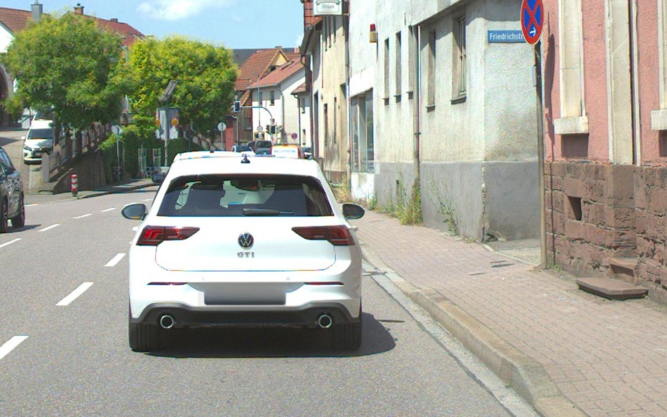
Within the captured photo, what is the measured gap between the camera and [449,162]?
30.5 meters

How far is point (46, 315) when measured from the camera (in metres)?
17.3

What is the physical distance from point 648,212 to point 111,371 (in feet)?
19.8

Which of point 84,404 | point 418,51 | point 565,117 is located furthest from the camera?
point 418,51

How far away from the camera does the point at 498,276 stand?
20.8 metres

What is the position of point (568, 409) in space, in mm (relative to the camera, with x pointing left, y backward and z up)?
(-1314, -10791, -1120)

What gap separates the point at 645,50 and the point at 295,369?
5595 mm

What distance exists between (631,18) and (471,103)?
11168 mm

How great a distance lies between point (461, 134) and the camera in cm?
2926

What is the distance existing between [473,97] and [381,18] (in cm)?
1513

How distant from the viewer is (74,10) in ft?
262

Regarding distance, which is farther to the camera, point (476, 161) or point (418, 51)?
point (418, 51)

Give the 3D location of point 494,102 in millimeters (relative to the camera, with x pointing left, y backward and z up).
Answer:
(-2166, -25951, 1415)

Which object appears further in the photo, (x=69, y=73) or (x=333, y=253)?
(x=69, y=73)

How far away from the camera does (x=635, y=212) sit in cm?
1720

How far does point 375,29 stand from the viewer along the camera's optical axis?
4526 centimetres

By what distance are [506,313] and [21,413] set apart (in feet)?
18.8

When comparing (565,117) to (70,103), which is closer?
(565,117)

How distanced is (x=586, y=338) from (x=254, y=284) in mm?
2374

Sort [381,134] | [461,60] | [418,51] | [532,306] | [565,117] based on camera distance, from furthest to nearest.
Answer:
[381,134]
[418,51]
[461,60]
[565,117]
[532,306]

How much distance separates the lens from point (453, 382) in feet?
41.3

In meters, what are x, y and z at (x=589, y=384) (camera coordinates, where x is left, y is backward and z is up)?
(-1.52, -11.45, -1.04)

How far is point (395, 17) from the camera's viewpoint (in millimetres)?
39963
